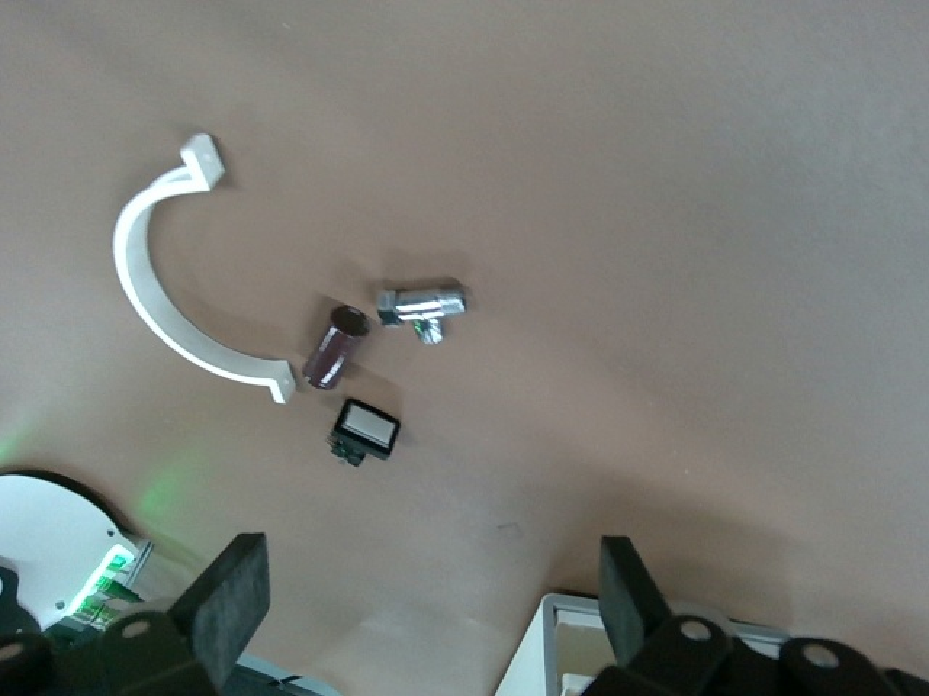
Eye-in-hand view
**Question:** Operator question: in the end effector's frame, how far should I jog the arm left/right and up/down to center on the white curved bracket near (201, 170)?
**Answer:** 0.147 metres left, 0.155 metres up

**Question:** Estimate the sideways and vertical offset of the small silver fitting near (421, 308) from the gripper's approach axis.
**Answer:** 0.021 metres left, 0.074 metres up

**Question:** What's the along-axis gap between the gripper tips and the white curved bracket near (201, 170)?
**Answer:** Around 0.177 metres

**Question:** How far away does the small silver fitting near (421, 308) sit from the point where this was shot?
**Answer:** Around 0.374 metres

